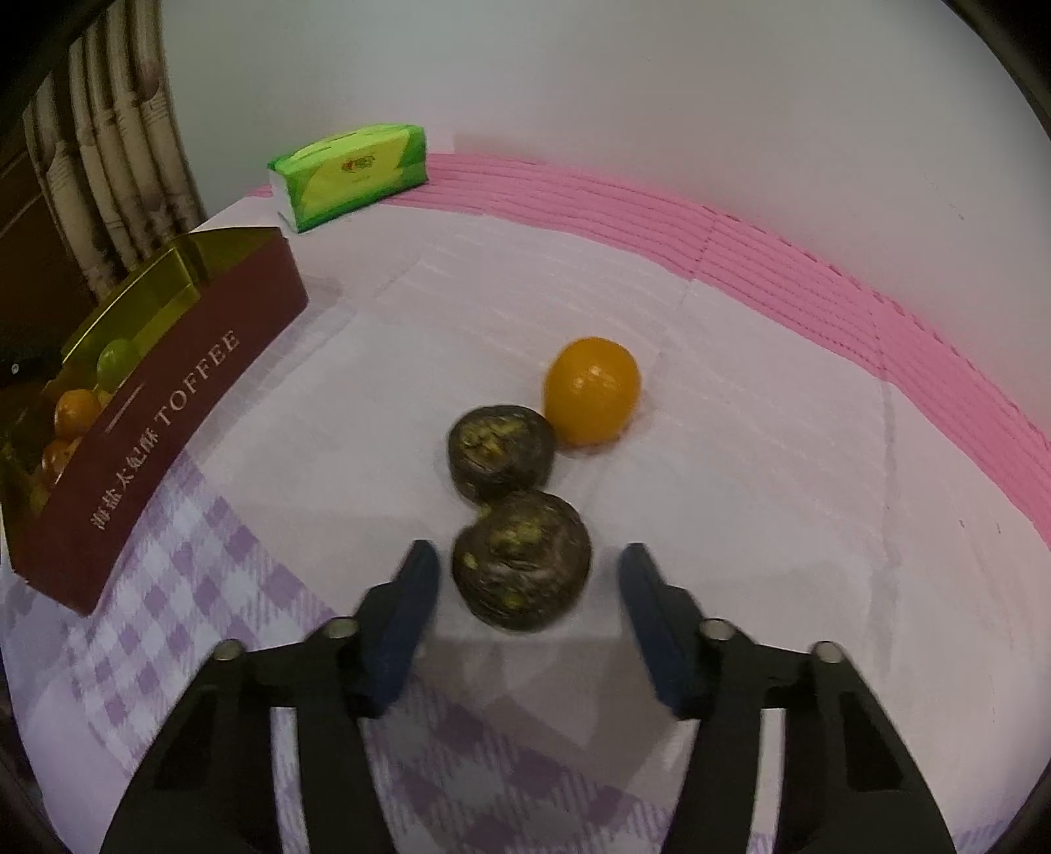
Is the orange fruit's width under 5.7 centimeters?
Yes
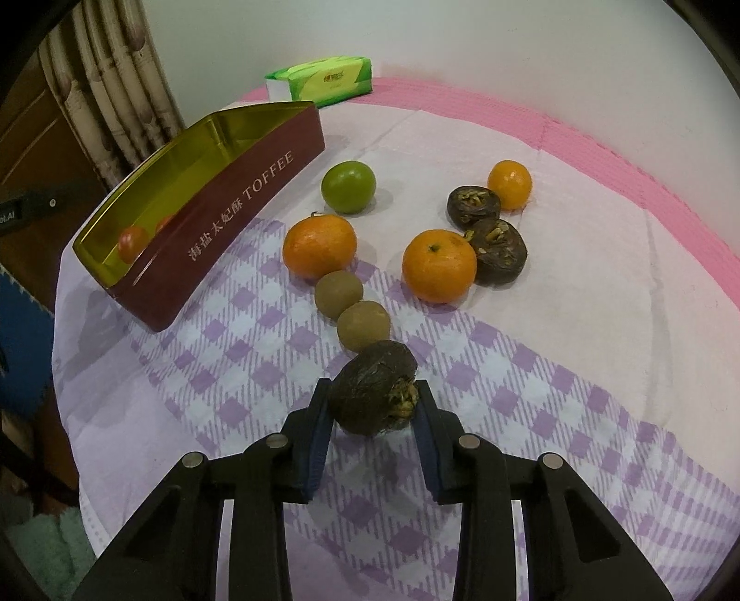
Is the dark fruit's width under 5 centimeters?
Yes
